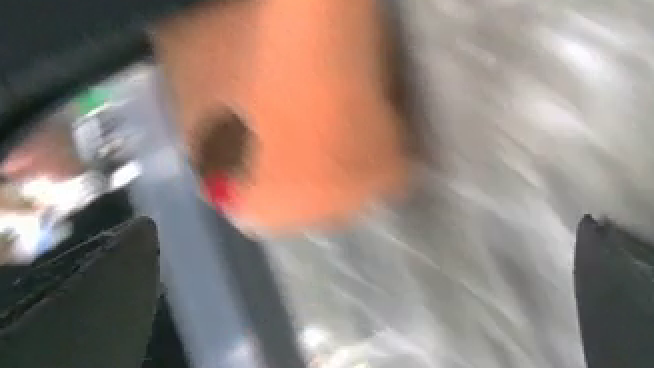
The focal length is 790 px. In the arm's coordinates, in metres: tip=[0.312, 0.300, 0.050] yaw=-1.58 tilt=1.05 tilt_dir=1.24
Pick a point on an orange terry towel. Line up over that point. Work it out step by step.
Orange terry towel: at (281, 71)
Going straight down, the gripper lands at: (522, 177)
Gap right in the image: about -0.052 m
Gap up in the image: about 0.011 m
Image right, in the arm's axes = (cos(yaw), sin(yaw)) = (cos(-1.58), sin(-1.58)) = (-0.009, -1.000)
Image up, in the arm's axes = (-sin(yaw), cos(yaw)) = (1.000, -0.009)
Move = gap right * image right + gap up * image up = -0.052 * (-0.009, -1.000) + 0.011 * (1.000, -0.009) = (0.011, 0.052) m
Goal = tip + move = (0.312, 0.300) + (0.011, 0.052) = (0.323, 0.352) m
Length of the move = sqrt(0.011^2 + 0.052^2) = 0.053 m
Lined up already (within 0.02 m)? 0.053 >= 0.02, so no
